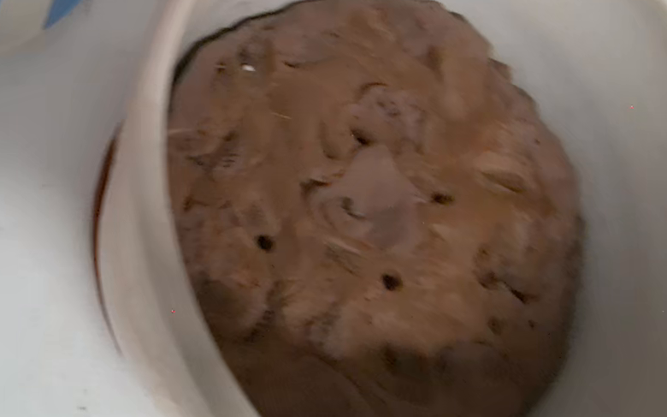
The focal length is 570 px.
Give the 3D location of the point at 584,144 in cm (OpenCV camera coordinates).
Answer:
(9.6, -2.6, 27.2)

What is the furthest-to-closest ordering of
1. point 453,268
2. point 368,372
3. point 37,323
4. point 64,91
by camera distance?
point 64,91 → point 37,323 → point 453,268 → point 368,372

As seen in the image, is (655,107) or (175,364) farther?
(655,107)

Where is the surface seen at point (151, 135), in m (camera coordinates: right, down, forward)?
(-0.044, -0.017, 0.133)

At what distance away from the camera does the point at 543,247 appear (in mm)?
262

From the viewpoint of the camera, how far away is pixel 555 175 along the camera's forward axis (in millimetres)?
271

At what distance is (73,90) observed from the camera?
0.957 feet

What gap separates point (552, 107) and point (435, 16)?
6.0 cm

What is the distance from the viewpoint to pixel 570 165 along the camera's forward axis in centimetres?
27.6

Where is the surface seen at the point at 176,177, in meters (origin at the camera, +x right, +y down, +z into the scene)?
(-0.057, -0.010, 0.200)

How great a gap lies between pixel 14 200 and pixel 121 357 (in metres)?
0.093

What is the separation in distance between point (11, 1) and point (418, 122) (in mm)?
222

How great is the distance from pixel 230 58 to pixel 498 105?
11.6cm

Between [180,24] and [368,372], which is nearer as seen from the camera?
[180,24]

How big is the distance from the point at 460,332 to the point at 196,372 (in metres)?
0.132

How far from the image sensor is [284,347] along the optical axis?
0.666 ft

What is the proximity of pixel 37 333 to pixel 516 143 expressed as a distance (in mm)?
232

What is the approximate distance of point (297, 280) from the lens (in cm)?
21.1

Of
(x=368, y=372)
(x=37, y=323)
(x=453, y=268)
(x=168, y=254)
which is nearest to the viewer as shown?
(x=168, y=254)

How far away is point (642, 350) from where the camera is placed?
0.242m

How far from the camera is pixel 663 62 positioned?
240 millimetres

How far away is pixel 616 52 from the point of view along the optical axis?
0.814 feet
